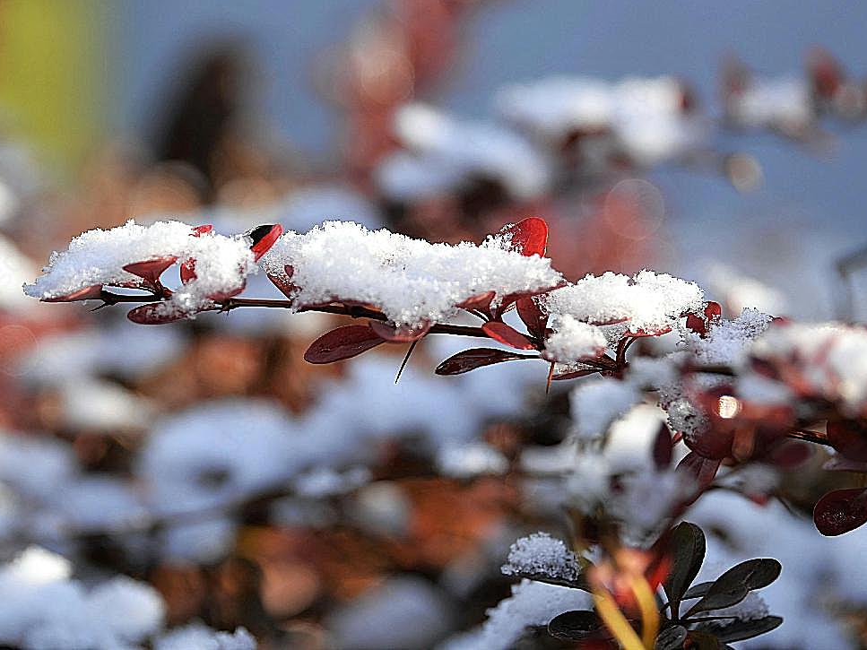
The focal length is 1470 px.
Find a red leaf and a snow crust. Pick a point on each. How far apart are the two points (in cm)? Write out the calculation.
Red leaf: at (476, 359), depth ≈ 26.7 cm
Snow crust: at (400, 270), depth ≈ 26.7 cm
Difference across the image ≈ 2.1 cm
Depth difference = 26.7 − 26.7 = 0.0 cm
Distance = √(difference across the image² + depth difference²) = √(2.1² + 0.0²) = 2.1 cm
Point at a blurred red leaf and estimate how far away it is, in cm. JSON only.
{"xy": [342, 343], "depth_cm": 26.8}
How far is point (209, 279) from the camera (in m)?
0.258
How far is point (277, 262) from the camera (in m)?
0.271
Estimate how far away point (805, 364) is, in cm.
24.4
